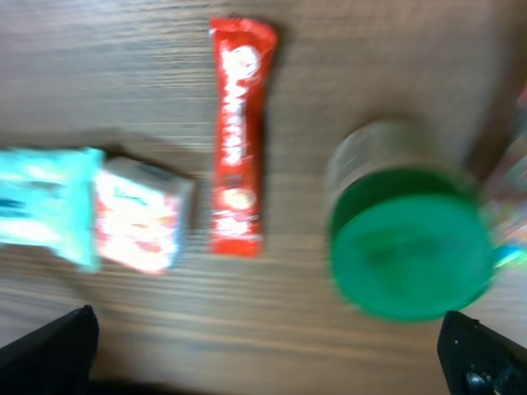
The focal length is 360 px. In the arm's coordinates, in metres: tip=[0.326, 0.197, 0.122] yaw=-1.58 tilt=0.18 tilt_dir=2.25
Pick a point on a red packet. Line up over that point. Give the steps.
Red packet: pixel (243, 37)
Spot straight below the gripper: (301, 138)
Offset right in the image ≈ -0.030 m
Offset up in the image ≈ 0.056 m
Image right, in the arm's axes = (cos(yaw), sin(yaw)) = (cos(-1.58), sin(-1.58)) = (-0.009, -1.000)
Image up, in the arm's axes = (-sin(yaw), cos(yaw)) = (1.000, -0.009)
Move = offset right · image right + offset up · image up = -0.030 · (-0.009, -1.000) + 0.056 · (1.000, -0.009) = (0.056, 0.029) m
Goal = tip + move = (0.326, 0.197) + (0.056, 0.029) = (0.382, 0.226) m
Length of the move = √(0.056² + 0.029²) = 0.063 m
Lined up to begin with (within 0.02 m)? 0.063 ≥ 0.02, so no
